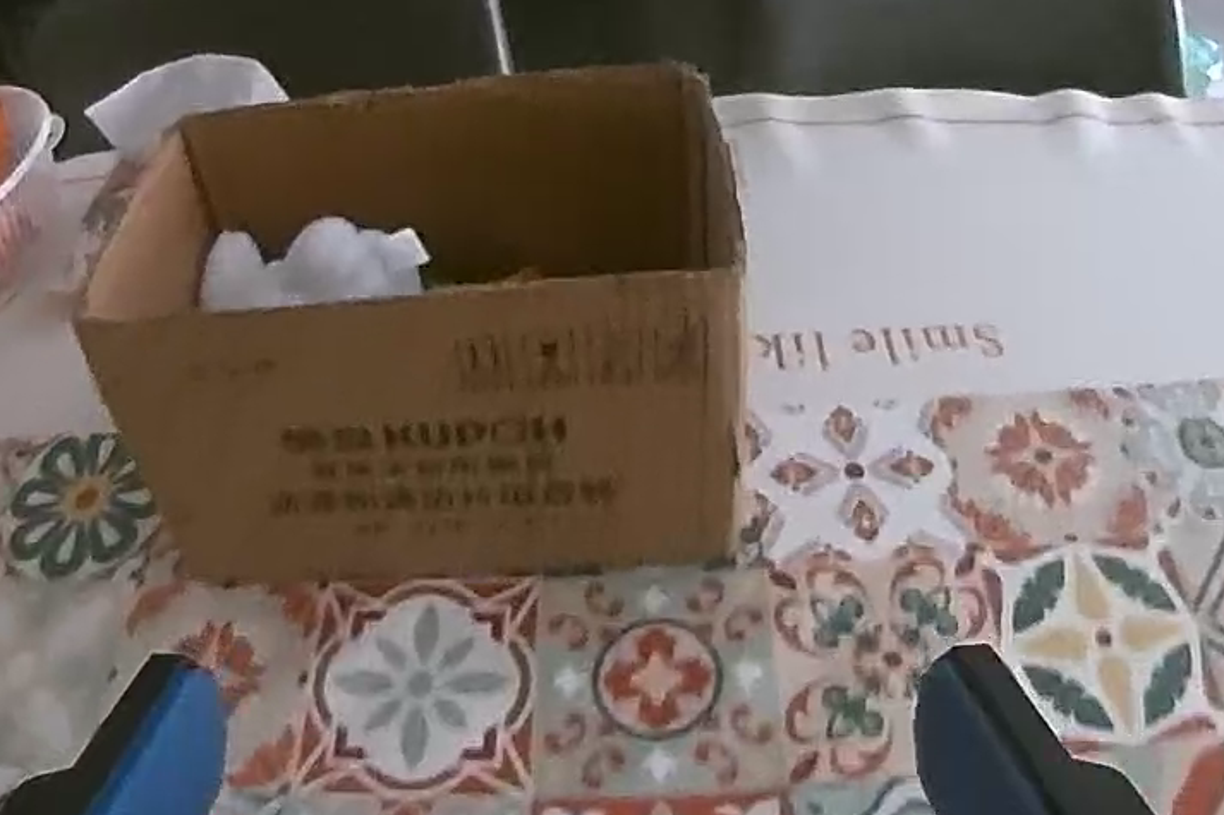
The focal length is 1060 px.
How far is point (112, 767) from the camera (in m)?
0.10
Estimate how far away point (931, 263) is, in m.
0.56
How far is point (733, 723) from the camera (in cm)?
37.9
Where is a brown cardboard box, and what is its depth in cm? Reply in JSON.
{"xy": [526, 416], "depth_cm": 36.7}
